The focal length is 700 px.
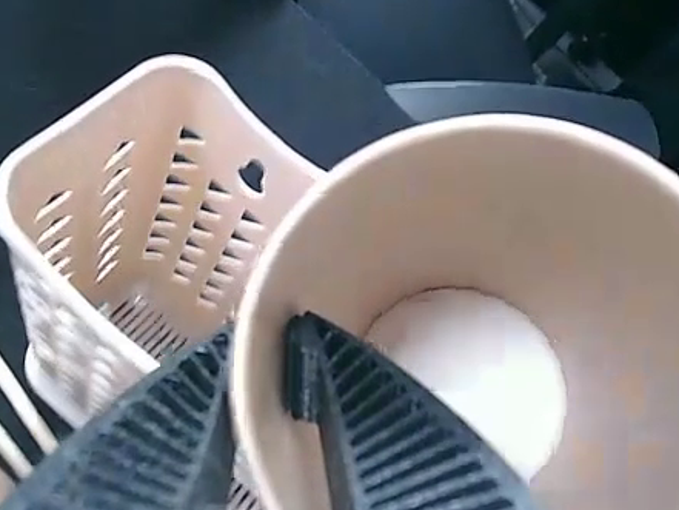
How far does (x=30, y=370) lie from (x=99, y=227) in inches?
3.17

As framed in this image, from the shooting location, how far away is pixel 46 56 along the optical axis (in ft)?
1.156

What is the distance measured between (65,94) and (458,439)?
314mm

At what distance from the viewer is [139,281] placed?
328 millimetres

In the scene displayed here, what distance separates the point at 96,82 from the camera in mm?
357

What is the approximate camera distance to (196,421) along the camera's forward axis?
0.102 metres

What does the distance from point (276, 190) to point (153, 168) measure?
0.052 meters

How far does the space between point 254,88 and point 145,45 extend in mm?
63

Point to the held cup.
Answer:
[533, 313]

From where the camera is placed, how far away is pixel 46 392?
0.296 meters

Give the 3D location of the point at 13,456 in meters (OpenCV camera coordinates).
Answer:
(-0.132, 0.082, 0.288)

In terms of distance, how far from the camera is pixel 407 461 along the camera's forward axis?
0.309 feet

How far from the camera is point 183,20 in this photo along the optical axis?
1.268 ft

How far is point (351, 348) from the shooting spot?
116 mm

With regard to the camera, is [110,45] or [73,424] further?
[110,45]

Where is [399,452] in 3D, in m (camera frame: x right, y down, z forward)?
(0.008, 0.026, 0.096)

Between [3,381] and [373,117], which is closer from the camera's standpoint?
[3,381]

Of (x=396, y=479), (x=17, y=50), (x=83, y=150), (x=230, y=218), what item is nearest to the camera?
(x=396, y=479)
